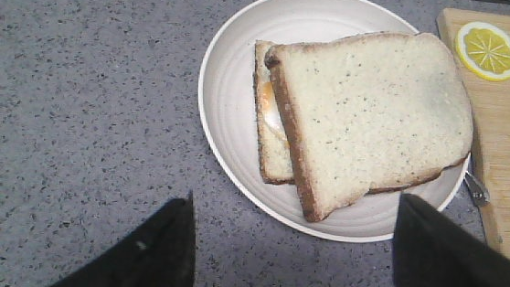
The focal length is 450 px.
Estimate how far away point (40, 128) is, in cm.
28.5
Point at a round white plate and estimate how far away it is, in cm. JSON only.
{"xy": [228, 95], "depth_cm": 32.2}
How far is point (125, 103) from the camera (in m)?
0.306
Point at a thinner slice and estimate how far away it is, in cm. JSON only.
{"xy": [271, 151], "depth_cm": 29.8}
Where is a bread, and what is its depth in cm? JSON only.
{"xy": [376, 117], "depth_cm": 29.7}
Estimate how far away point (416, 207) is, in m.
0.103
